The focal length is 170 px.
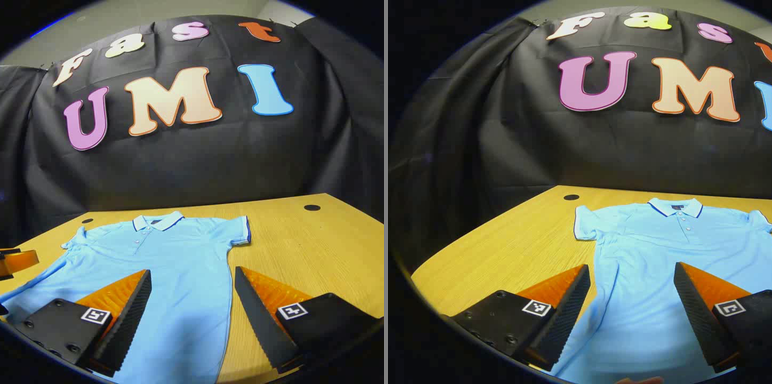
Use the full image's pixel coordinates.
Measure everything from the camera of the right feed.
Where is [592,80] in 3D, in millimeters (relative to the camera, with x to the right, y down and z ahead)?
(6, -464, 511)

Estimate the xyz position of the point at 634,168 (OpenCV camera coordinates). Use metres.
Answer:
(0.188, -0.099, 0.576)

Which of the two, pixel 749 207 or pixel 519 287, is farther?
pixel 749 207

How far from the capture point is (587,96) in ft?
1.781

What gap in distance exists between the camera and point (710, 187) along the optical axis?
0.483 m

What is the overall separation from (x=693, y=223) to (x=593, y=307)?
313mm

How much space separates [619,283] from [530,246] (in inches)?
7.51

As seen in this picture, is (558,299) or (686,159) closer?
(558,299)

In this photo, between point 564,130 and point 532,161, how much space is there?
19.9 centimetres

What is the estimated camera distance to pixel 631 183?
0.600 meters

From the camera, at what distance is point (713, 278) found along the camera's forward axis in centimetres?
7.9

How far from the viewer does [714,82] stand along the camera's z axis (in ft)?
1.109

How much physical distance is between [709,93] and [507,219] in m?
0.781

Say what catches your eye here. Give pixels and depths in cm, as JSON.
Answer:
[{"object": "light blue polo shirt", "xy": [667, 250], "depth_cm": 25.1}, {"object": "wooden table", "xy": [517, 245], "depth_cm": 31.6}]

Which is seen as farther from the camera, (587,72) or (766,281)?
(587,72)

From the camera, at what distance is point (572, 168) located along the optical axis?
0.669 meters

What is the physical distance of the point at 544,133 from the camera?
2.151ft

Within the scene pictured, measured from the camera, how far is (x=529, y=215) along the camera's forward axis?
45.8cm
